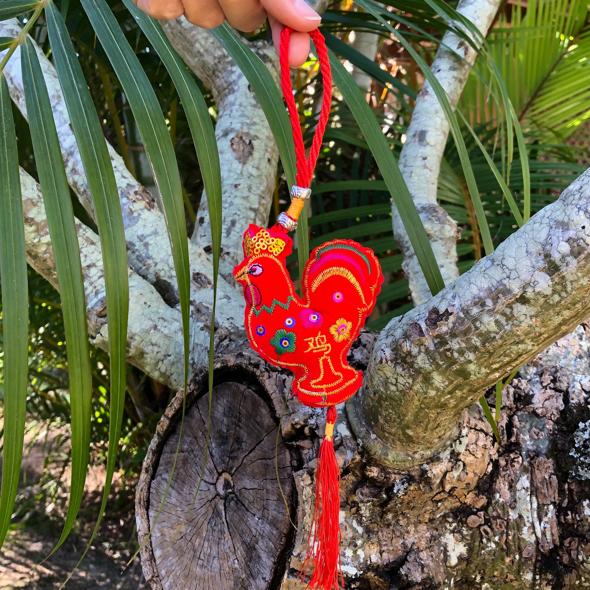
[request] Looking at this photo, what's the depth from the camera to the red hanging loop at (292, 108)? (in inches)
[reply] Roughly 15.2 inches.
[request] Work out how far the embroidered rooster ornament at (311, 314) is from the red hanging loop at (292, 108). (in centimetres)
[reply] Roughly 11.2 centimetres in a straight line.
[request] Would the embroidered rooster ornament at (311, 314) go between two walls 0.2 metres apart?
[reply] Yes
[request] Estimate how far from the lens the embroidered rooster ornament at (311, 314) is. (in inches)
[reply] 16.7 inches.
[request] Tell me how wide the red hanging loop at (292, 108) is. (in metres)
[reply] Close to 0.022 metres.
